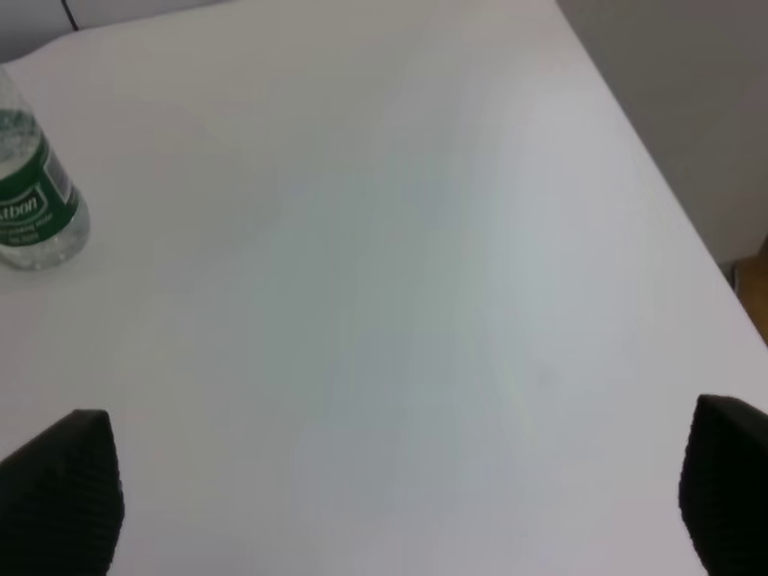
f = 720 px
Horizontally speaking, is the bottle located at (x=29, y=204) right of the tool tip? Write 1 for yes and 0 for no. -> 0
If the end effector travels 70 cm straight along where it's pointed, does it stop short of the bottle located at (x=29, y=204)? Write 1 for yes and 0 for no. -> 0
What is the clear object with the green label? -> It is a clear bottle with a green label.
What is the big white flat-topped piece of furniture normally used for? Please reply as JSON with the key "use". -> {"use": "holding things on its flat top, such as for working or eating"}
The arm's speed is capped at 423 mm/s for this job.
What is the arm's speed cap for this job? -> The arm's speed is capped at 423 mm/s.
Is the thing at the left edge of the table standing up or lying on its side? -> It is standing upright.
